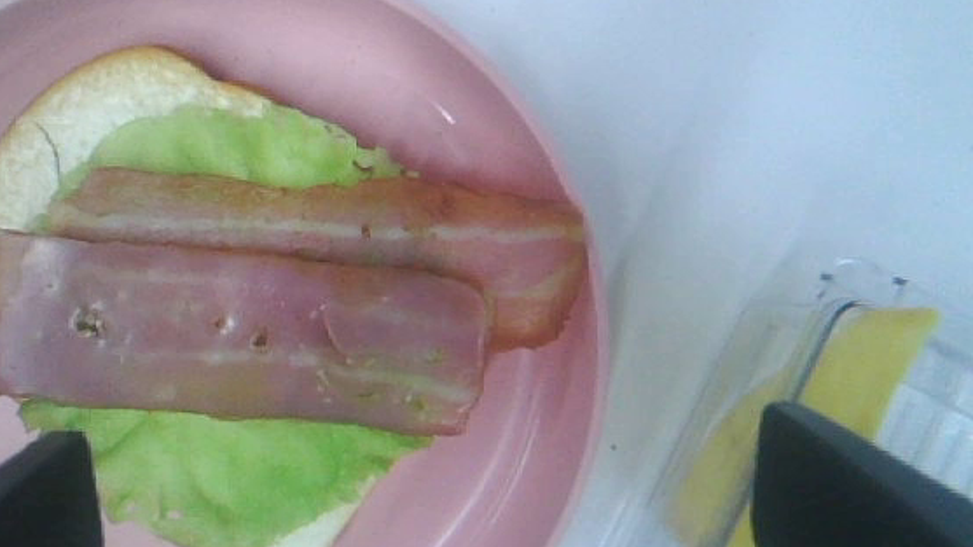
Prompt: If objects in the photo were listed from top to bottom, which of the lettuce seen at (x=217, y=484) or the bread slice seen at (x=131, y=83) would come later?
Response: The lettuce

Prompt: Sideways bump of the lettuce seen at (x=217, y=484) with the gripper: trailing edge is right or left, camera view?
Response: Right

